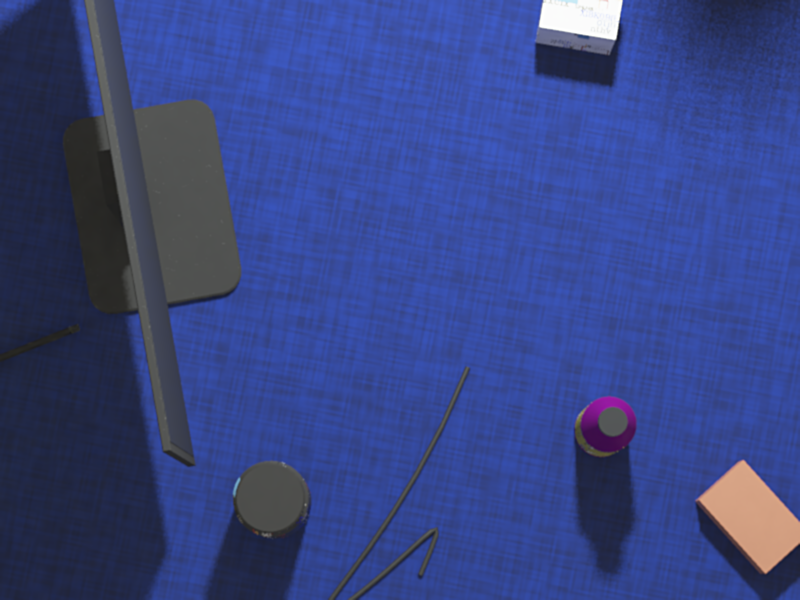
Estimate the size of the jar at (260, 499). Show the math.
Physical span ~ 8.1 cm
Endpoints: (233, 499), (310, 499)
Span in the image = 310 - 233 = 77 px
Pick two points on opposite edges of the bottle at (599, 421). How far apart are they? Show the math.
Physical span ~ 5.8 cm
Endpoints: (586, 408), (624, 446)
Span in the image = sqrt((624 - 586)**2 + (446 - 408)**2) = 54 px
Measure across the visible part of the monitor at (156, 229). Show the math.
Physical span ~ 16.8 cm
Endpoints: (80, 243), (231, 217)
Span in the image = sqrt((231 - 80)**2 + (243 - 217)**2) = 153 px
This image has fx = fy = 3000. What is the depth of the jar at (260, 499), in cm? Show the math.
Depth = focal length * physical span / span in the image = 3000 * 8.1 / 77 = 315.6 cm
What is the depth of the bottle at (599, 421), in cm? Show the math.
Depth = focal length * physical span / span in the image = 3000 * 5.8 / 54 = 322.2 cm
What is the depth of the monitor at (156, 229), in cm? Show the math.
Depth = focal length * physical span / span in the image = 3000 * 16.8 / 153 = 329.4 cm
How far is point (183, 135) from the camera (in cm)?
331.8
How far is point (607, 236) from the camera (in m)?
3.319
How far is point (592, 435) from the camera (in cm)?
315.7
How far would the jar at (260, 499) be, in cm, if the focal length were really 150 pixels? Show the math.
Depth = focal length * physical span / span in the image = 150 * 8.1 / 77 = 15.8 cm
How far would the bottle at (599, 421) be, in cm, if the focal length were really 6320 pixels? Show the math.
Depth = focal length * physical span / span in the image = 6320 * 5.8 / 54 = 678.8 cm
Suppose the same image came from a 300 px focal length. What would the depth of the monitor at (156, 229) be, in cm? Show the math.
Depth = focal length * physical span / span in the image = 300 * 16.8 / 153 = 32.9 cm
